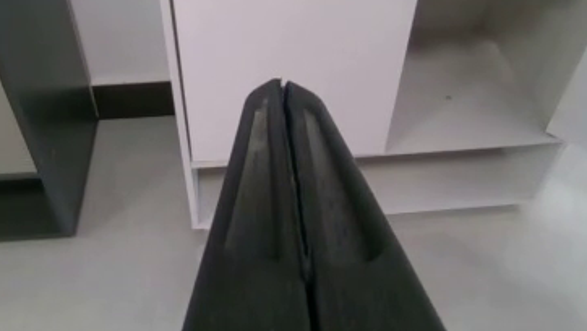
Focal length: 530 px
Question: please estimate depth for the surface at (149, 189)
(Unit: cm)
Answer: 74.0 centimetres.

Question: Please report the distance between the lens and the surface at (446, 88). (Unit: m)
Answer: 0.710 metres.

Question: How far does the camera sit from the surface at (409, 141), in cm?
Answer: 64.8 centimetres.

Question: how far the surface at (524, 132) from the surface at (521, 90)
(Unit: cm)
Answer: 7.7 centimetres.

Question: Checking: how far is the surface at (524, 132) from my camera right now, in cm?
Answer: 66.0 centimetres.

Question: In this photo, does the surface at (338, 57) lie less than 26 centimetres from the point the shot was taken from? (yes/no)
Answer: No.

